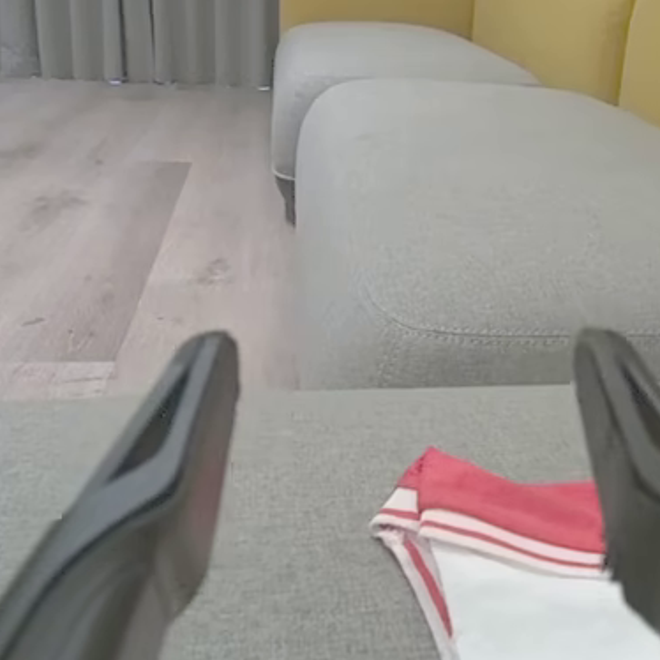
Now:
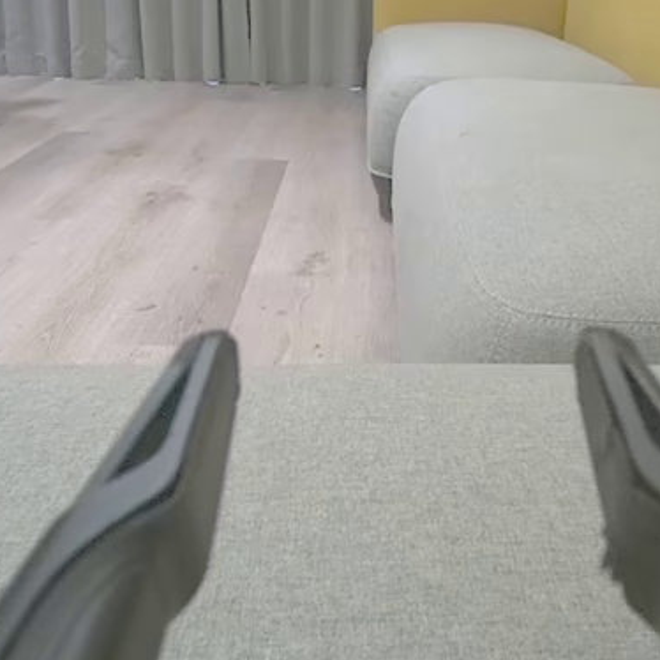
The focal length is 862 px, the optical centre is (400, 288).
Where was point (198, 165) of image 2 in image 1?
[95, 168]
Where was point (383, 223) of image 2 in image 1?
[287, 228]
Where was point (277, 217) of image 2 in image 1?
[178, 222]
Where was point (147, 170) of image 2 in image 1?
[40, 173]
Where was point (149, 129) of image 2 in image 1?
[44, 130]
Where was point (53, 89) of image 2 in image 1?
out of view
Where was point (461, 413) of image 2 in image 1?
[328, 454]
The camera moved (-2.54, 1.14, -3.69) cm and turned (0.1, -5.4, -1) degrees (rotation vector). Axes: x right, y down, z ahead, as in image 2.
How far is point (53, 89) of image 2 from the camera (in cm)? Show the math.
Same point in image 1: out of view, so can't triangulate
Depth ~ 329.9 cm
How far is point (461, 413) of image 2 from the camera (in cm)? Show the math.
Same point in image 1: (328, 454)
Lens distortion: small
Corrected for the turn = (328, 454) rotated by (-0.1, 5.4, 1) degrees = (407, 454)
Shift in x = 407 - 461 = -54 px
Pixels from centre = 407 - 400 = 7 px
Depth = (focal length * move right - pixels from centre * move ahead) / shift = (862 * (-2.54) - 7 * (-3.69)) / (-54) = (-2189.48 - (-25.83)) / (-54) = -2163.65 / (-54) = 40.1 cm
